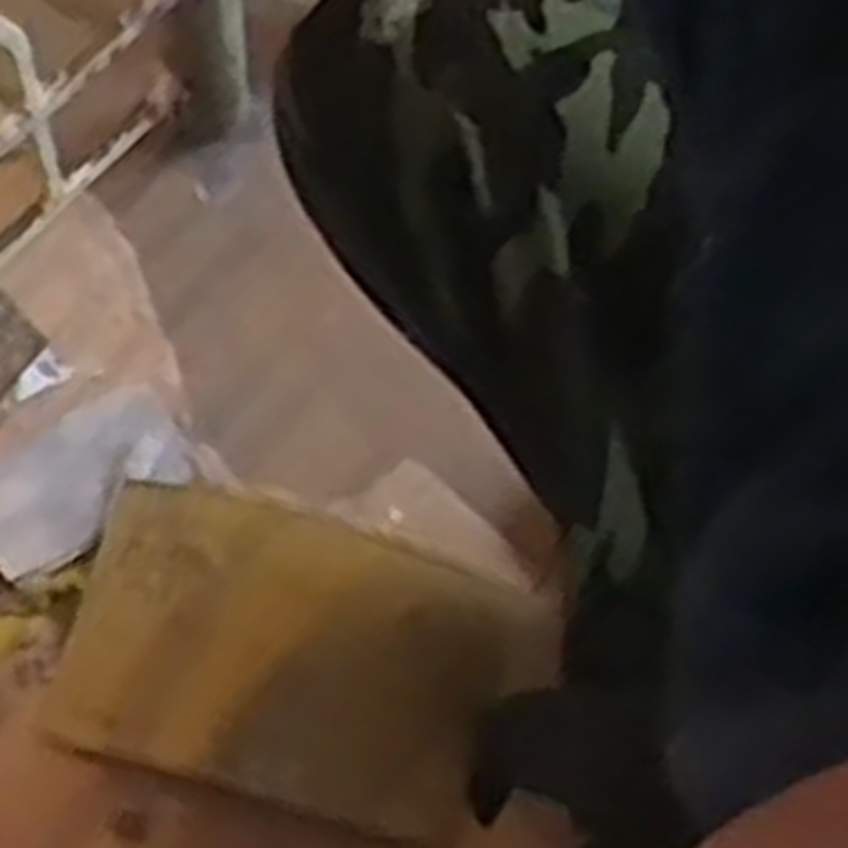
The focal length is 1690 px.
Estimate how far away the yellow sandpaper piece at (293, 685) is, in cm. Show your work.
Opposite edges: (103, 530), (548, 670)
True size ≈ 22.8 cm
Apparent size = √((548 − 103)² + (670 − 530)²) = 467 px
Depth = focal length × true size ÷ apparent size = 1690 × 22.8 ÷ 467 = 82.5 cm
